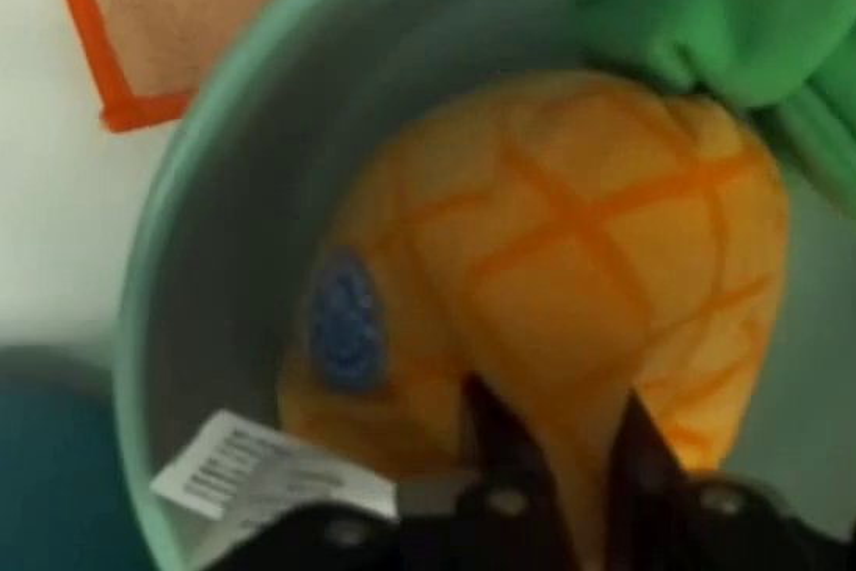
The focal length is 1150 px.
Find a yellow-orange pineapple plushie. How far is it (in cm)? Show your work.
Location: (551, 258)
Opposite edges: (350, 197), (753, 384)
Apparent size = √((753 − 350)² + (384 − 197)²) = 444 px
Physical size ≈ 6.5 cm
Distance = focal length × physical size / apparent size = 1150 × 6.5 / 444 = 16.8 cm
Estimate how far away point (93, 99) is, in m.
0.231
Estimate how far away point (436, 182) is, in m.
0.166
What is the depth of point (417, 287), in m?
0.165
